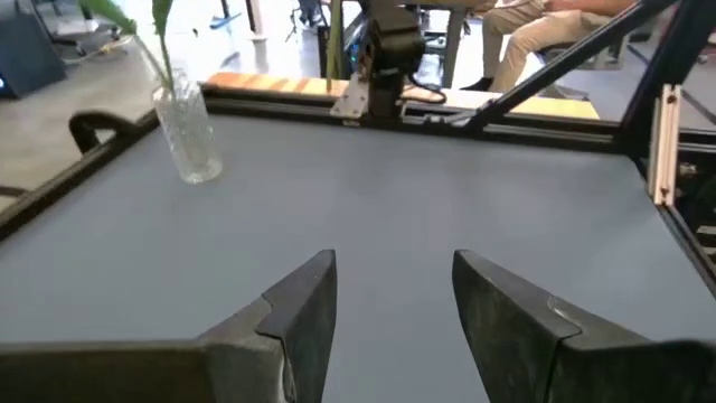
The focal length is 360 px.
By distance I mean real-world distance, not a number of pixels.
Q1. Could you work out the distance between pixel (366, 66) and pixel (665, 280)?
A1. 44.0 cm.

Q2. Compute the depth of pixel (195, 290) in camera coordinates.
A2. 34.4 cm.

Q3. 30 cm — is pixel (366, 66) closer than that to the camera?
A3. No.

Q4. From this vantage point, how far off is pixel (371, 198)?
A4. 45.0 cm.

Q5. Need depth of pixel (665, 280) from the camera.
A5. 35.3 cm.

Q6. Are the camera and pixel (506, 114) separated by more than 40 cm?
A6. Yes.

